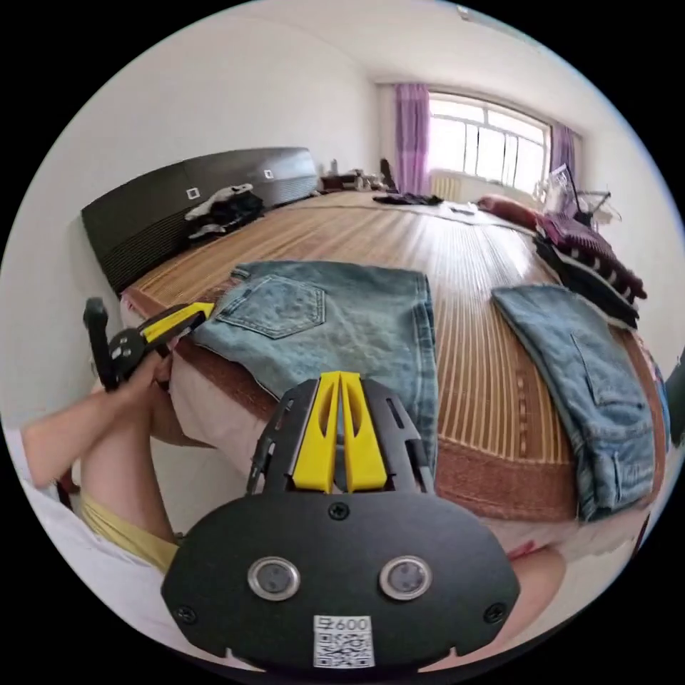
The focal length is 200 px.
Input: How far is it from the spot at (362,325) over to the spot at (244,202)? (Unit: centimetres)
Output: 126.8
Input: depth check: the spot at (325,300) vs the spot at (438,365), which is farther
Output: spot at (325,300)
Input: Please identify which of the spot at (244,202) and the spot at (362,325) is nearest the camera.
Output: spot at (362,325)
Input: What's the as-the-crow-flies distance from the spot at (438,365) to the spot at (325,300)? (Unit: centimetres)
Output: 24.5
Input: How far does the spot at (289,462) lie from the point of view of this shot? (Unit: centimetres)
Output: 6.4
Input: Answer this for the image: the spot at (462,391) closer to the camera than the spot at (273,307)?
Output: Yes.
